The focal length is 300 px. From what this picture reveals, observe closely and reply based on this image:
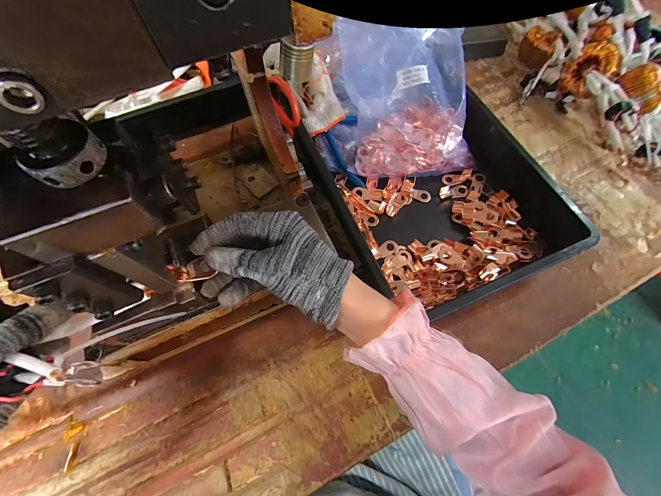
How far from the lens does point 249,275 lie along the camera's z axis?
0.730ft

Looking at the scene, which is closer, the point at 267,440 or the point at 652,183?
the point at 267,440

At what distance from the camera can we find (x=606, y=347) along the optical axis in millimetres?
973

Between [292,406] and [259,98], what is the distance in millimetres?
320

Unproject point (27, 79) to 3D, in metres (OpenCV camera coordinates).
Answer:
(-0.092, -0.051, 0.091)

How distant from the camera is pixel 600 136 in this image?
18.24 inches

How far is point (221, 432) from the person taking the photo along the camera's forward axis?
0.312 meters

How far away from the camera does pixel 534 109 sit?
0.493 m

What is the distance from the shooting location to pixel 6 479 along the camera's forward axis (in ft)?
0.968

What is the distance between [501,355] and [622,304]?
3.450 ft

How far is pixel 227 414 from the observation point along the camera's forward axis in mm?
319

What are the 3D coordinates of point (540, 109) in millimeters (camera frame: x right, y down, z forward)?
(349, -230, 495)

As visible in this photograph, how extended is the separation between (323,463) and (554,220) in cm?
37.9

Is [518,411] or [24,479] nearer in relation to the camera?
[518,411]

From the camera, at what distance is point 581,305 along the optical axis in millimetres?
359

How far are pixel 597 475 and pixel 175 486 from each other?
1.156 feet

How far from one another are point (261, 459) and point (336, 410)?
89 mm

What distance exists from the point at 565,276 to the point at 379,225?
0.788 feet

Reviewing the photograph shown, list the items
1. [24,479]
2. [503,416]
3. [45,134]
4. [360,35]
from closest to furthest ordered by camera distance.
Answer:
[45,134] → [503,416] → [24,479] → [360,35]

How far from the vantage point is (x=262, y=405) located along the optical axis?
32.2 centimetres

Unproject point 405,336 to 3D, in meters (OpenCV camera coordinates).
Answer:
(0.057, 0.067, 0.226)

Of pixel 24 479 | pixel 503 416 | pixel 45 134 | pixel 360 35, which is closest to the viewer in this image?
pixel 45 134

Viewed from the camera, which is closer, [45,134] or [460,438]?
[45,134]
